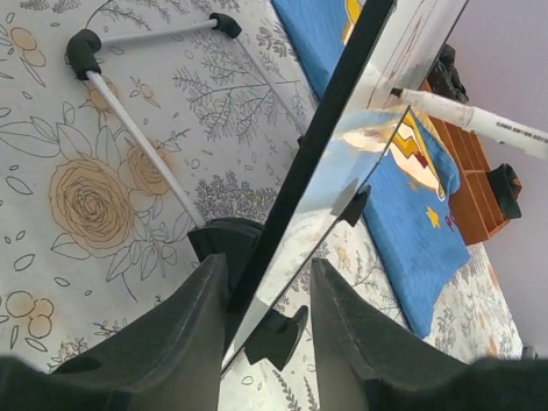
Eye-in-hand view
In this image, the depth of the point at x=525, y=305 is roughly 859 mm.
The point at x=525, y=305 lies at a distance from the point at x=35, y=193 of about 874 mm.
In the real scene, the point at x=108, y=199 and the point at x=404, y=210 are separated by 341 mm, point to point.
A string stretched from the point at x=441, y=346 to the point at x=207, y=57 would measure 347 mm.
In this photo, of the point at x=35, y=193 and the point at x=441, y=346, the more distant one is the point at x=441, y=346.
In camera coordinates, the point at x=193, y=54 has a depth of 302 mm.
